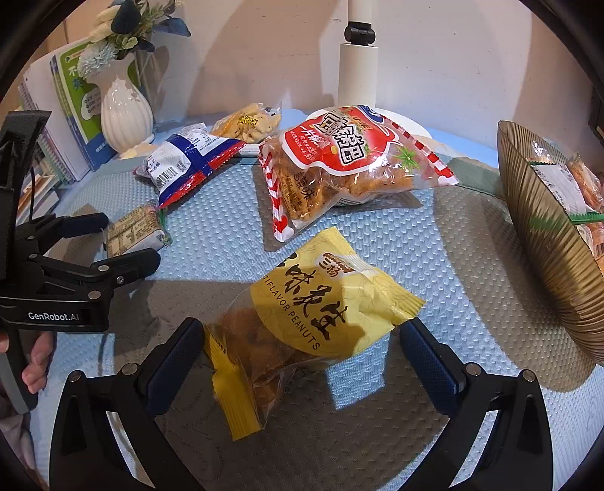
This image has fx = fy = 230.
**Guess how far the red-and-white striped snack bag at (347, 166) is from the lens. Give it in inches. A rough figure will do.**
5 in.

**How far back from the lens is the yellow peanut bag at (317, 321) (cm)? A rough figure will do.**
8 cm.

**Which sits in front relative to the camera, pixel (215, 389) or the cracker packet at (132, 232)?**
Pixel (215, 389).

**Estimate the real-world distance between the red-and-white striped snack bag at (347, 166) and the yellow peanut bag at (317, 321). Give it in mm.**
88 mm.

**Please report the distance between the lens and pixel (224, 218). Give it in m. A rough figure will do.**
0.16 m.

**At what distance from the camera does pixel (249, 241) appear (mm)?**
147 mm.

